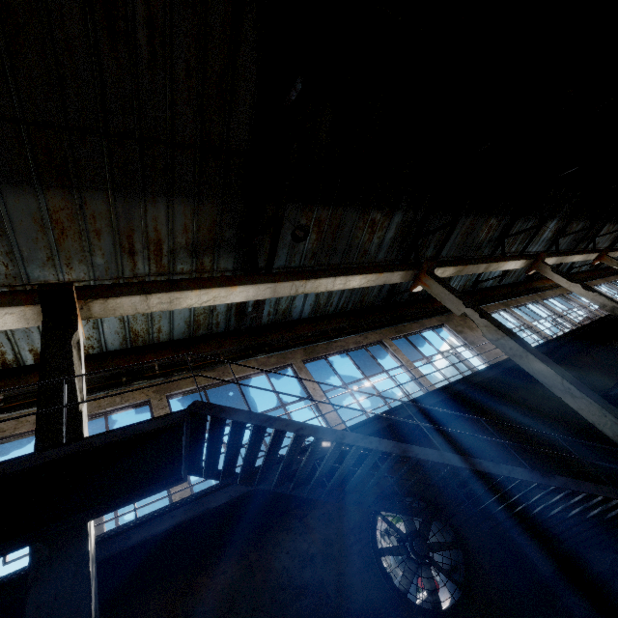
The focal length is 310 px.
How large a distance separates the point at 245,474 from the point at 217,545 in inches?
119

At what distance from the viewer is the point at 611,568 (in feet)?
17.2

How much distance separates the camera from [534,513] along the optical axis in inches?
146

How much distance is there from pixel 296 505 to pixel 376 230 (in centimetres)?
865

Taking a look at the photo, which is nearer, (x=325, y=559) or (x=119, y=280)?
(x=325, y=559)

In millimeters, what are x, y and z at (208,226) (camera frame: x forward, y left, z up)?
(7766, 2536, 2075)

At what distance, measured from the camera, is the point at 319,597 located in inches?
219

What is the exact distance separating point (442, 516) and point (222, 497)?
295 centimetres

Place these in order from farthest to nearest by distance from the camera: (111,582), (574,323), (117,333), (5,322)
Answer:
(574,323) → (117,333) → (5,322) → (111,582)

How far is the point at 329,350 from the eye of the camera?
10.8 m

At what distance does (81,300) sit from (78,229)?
186cm

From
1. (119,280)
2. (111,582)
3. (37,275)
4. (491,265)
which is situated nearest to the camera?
(111,582)

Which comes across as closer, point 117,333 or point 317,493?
point 317,493

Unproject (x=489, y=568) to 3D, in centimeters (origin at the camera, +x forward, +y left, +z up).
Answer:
(665, -388, -558)

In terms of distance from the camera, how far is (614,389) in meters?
10.2

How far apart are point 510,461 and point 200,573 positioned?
8.60 metres

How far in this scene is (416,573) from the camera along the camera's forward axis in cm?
654

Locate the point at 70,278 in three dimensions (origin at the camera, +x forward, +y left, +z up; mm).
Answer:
(6902, 5317, 679)

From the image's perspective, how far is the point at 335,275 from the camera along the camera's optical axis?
28.6 ft

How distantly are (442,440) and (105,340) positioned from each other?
9.82 meters

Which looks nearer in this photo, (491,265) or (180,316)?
(180,316)

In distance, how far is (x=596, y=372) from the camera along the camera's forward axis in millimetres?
14344

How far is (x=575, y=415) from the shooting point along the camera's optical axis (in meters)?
11.5
